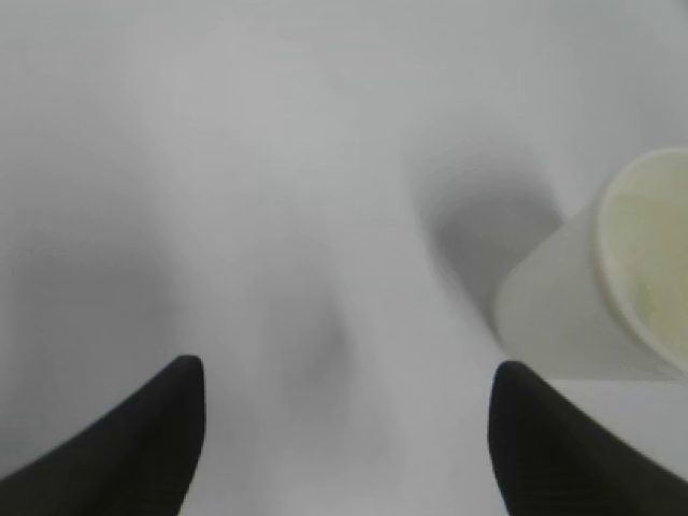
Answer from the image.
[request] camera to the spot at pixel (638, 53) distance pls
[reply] around 0.322m
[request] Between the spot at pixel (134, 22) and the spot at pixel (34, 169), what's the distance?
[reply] around 0.087m
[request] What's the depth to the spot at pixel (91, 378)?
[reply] around 0.193m
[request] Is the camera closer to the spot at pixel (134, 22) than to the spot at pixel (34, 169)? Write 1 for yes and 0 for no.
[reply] 0
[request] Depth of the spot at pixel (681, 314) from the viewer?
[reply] around 0.192m
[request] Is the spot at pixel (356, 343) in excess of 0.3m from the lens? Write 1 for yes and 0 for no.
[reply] 0
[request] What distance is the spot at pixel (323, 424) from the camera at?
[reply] around 0.205m
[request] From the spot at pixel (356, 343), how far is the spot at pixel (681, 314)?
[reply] around 0.120m
